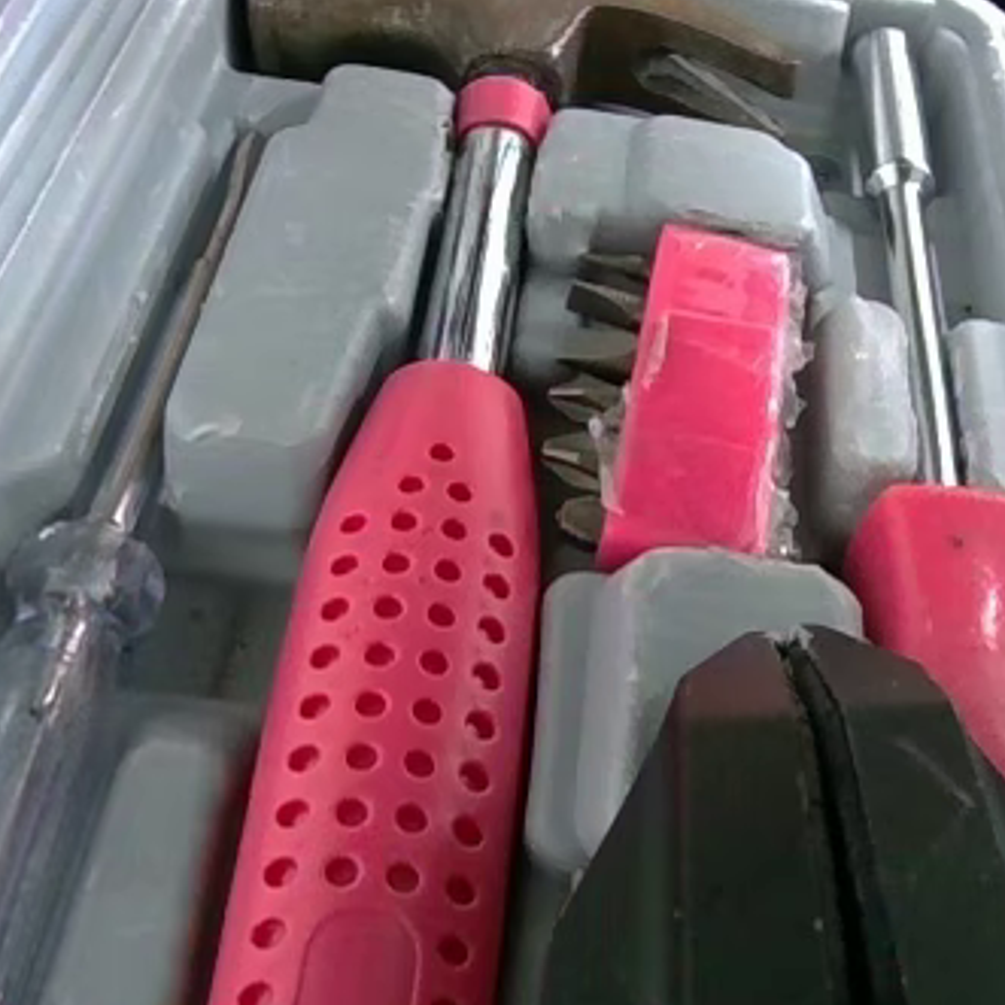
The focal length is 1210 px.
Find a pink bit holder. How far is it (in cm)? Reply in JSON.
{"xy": [699, 402], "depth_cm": 12.6}
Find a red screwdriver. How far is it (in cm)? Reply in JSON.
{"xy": [960, 617], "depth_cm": 11.4}
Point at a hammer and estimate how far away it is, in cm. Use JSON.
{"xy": [387, 733], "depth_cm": 9.8}
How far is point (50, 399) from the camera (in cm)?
11.1
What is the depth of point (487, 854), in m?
0.096
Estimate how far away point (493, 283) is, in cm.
13.2
